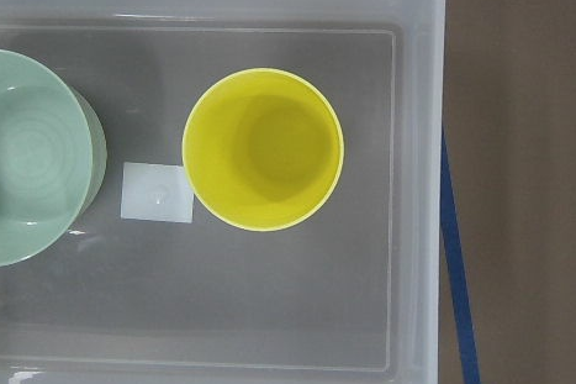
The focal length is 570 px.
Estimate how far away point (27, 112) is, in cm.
36.0
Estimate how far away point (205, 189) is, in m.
0.281
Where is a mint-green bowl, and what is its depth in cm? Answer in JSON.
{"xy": [26, 137], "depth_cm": 35.8}
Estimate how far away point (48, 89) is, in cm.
36.0
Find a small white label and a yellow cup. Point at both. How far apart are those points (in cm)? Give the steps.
Small white label: at (158, 192), depth ≈ 35.7 cm
Yellow cup: at (262, 148), depth ≈ 34.8 cm
Difference in the image plane ≈ 7.1 cm
Depth difference = 35.7 − 34.8 = 0.9 cm
Straight-line distance = √(difference in the image plane² + depth difference²) = √(7.1² + 0.9²) = 7.2 cm
